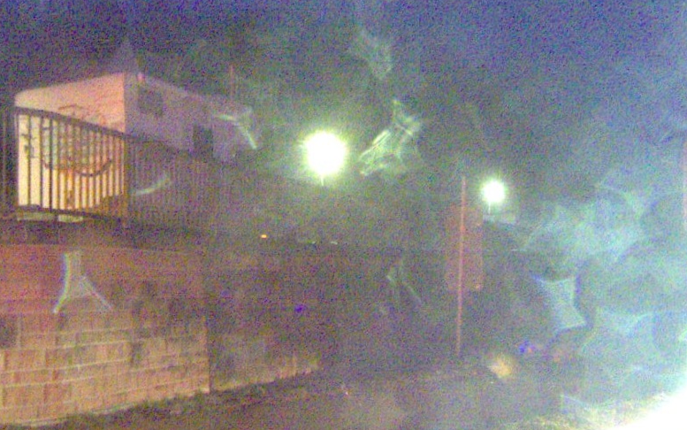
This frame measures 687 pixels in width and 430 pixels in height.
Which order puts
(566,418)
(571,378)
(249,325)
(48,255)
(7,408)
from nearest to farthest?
(7,408) < (48,255) < (566,418) < (249,325) < (571,378)

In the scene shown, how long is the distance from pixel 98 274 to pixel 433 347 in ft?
45.2

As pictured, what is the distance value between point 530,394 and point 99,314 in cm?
535

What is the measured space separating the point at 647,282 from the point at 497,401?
179 feet

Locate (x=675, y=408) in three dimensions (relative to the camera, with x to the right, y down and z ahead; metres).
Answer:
(3.41, 2.00, 10.33)

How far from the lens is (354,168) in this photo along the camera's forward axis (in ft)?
205

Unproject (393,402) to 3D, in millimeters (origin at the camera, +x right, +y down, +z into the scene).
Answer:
(511, 1945, 9783)

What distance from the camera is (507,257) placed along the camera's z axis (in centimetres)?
3232

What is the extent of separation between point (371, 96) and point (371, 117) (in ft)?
5.01

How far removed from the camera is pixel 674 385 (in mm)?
12348

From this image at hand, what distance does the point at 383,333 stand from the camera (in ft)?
57.4

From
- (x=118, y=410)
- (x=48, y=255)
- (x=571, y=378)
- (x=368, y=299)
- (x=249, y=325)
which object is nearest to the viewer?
(x=48, y=255)

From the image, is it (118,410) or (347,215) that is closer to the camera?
(118,410)

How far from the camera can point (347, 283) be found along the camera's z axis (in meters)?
15.8

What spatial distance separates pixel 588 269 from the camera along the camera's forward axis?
178 ft

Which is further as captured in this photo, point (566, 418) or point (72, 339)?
point (566, 418)

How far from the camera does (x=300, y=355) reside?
1326cm

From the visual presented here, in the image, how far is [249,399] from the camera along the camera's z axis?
9.50m

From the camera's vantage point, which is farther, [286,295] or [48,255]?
[286,295]

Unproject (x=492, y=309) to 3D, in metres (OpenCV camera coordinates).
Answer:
(4.46, 2.84, 28.94)

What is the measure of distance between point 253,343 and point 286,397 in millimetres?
2159

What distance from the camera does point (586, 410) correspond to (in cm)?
959

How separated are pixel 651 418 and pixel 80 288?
5876 millimetres
